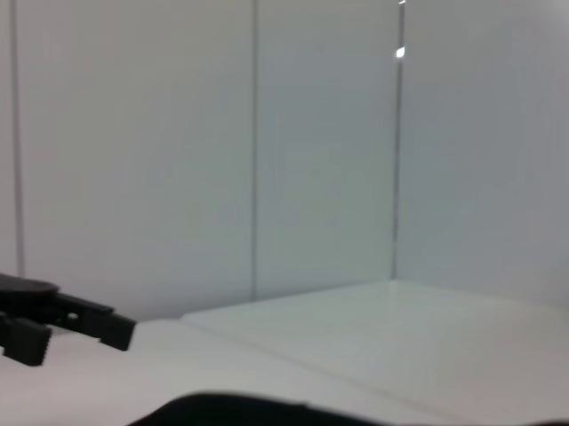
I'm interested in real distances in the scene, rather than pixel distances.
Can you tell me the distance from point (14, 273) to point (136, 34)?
0.421 m

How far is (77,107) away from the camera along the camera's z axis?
0.841 meters

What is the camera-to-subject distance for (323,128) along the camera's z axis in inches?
44.68

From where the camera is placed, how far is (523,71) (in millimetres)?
1047

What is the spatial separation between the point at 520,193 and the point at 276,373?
0.675m

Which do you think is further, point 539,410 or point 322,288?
point 322,288

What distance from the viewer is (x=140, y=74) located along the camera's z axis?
893 millimetres

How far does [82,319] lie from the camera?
0.432 metres

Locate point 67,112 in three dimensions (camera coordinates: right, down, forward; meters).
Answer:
(-0.341, -0.157, 0.832)

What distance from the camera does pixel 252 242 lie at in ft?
3.446

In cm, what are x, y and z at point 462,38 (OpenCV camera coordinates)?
(36.2, -36.9, 113.8)

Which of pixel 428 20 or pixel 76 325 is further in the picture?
pixel 428 20

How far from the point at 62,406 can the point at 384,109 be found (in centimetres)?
94.2

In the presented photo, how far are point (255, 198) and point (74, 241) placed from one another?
34.2 cm

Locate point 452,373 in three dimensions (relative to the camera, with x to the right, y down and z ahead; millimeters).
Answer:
(195, 191, 651)

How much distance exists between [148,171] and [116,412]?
1.596 ft

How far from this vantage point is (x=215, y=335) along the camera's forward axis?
0.784 metres

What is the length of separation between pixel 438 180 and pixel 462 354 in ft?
1.791

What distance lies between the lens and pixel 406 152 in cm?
125.6

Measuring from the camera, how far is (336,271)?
1.192 metres

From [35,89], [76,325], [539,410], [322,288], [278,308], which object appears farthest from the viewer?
[322,288]

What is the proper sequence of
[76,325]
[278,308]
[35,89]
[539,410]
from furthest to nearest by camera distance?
[278,308] → [35,89] → [539,410] → [76,325]

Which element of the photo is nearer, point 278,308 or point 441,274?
point 278,308
